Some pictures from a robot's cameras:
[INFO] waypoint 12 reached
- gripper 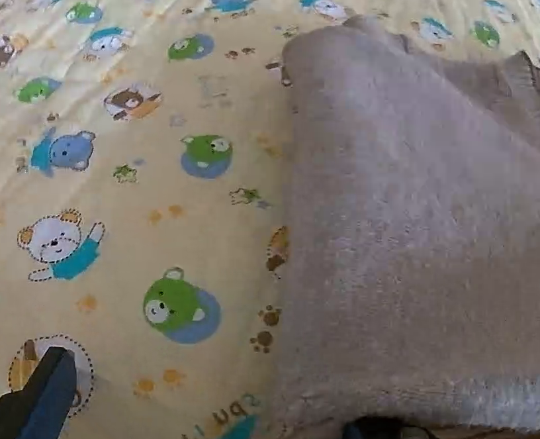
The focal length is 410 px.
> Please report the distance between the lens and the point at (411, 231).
11.8 centimetres.
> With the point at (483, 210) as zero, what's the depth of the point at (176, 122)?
6.7 centimetres.
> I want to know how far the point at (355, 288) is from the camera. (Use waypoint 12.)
10.7 centimetres.
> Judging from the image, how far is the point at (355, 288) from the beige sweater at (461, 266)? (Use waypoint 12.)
3.4 centimetres.
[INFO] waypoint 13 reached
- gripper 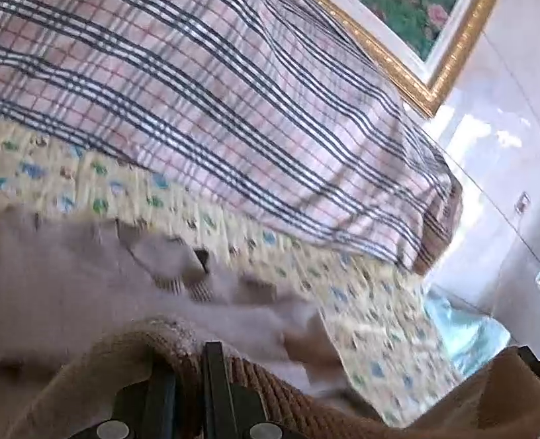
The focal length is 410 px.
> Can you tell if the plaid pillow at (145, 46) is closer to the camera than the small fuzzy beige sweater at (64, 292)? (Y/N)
N.
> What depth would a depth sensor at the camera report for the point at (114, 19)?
48.9 centimetres.
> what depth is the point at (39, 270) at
31.2 centimetres.
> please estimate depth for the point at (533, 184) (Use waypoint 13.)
162.3 centimetres.
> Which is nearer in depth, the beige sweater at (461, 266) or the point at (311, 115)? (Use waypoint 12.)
The beige sweater at (461, 266).
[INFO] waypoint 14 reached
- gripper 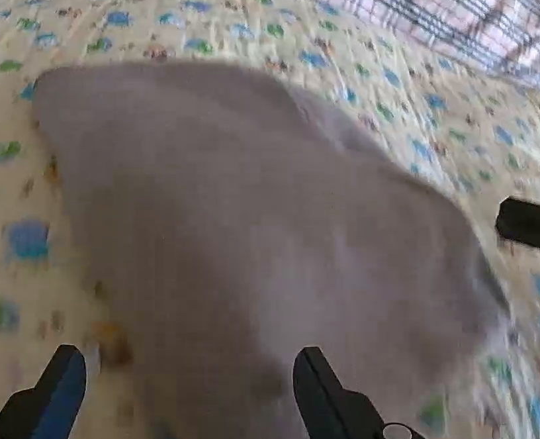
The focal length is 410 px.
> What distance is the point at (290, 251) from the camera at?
18.2 centimetres.
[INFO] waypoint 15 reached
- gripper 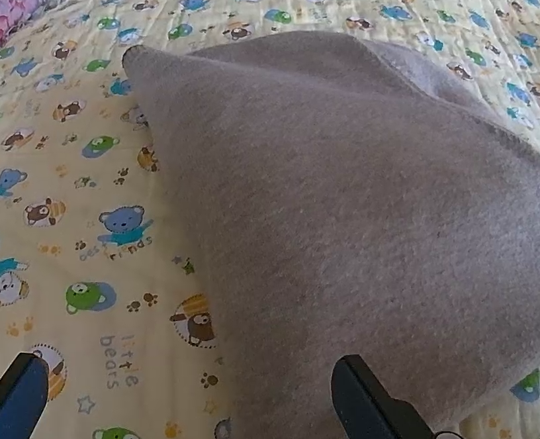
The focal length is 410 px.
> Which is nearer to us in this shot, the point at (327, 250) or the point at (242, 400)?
The point at (242, 400).
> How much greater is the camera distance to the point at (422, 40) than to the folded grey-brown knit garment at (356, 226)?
22.2 centimetres.
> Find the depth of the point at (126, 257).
21.0 centimetres.
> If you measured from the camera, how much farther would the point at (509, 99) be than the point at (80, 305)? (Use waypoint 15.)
15.7 centimetres.
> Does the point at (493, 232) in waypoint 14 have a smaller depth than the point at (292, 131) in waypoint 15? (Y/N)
N.
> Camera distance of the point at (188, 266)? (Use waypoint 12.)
14.3 centimetres.
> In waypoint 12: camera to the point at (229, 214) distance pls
15.7 centimetres.
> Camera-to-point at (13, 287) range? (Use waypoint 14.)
16.3 centimetres.
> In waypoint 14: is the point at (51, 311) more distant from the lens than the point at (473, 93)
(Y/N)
N.
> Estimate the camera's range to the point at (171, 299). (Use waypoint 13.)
42.8 centimetres.
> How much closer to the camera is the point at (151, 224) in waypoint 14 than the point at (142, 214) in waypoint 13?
36.3 centimetres.
